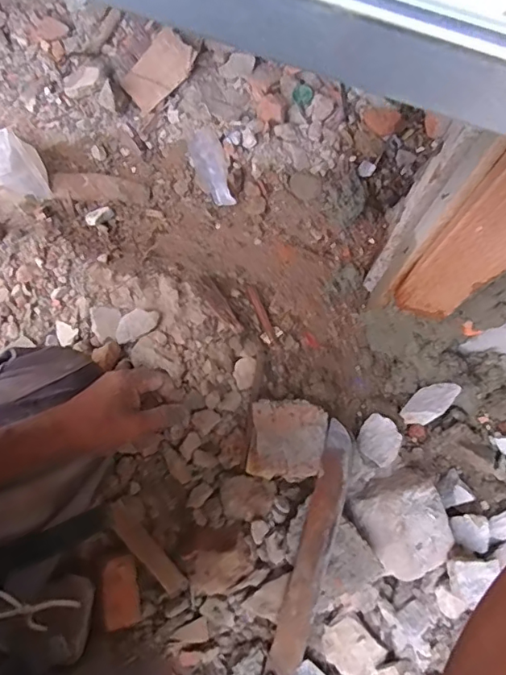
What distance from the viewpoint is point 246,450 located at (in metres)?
0.619

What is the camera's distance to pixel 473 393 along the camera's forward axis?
2.006 feet

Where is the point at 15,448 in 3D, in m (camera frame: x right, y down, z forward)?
(-0.201, 0.094, 0.435)

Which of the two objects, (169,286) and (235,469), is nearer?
(235,469)

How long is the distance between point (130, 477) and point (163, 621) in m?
0.167

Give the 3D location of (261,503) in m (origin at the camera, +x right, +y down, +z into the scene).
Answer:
(0.010, 0.197, 0.607)

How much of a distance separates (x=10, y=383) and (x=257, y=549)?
330mm

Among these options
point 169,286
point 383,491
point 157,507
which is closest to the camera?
point 383,491

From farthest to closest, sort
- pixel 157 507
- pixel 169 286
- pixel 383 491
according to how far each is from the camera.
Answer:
pixel 169 286 → pixel 157 507 → pixel 383 491

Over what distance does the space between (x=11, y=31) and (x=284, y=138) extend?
0.447 meters

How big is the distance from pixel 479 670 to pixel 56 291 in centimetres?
61.8

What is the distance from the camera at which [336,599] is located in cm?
57.4

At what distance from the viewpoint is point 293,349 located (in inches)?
26.59

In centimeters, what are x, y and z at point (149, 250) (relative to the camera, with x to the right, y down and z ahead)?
(-14.6, -12.3, 72.4)

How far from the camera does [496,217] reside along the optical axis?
1.160 feet

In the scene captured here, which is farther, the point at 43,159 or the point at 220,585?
the point at 43,159

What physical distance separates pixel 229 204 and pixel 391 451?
40.6 centimetres

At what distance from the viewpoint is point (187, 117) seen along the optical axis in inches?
29.56

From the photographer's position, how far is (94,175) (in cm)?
74.5

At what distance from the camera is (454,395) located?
0.594 meters

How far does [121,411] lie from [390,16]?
15.29 inches

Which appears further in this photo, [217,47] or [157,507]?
[217,47]

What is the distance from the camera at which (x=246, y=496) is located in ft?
1.978
